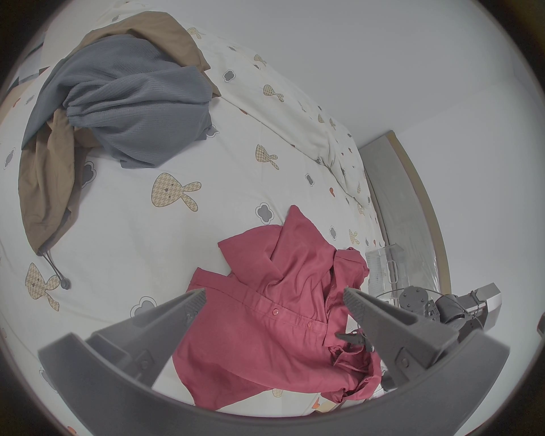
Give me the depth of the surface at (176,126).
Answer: roughly 17.5 centimetres
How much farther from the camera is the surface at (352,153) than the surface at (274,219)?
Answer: roughly 50.5 centimetres
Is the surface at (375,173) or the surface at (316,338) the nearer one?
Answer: the surface at (316,338)
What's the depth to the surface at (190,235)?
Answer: roughly 20.6 centimetres
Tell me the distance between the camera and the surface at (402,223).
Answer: roughly 83.7 centimetres
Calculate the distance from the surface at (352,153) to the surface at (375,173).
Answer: roughly 40.5 centimetres
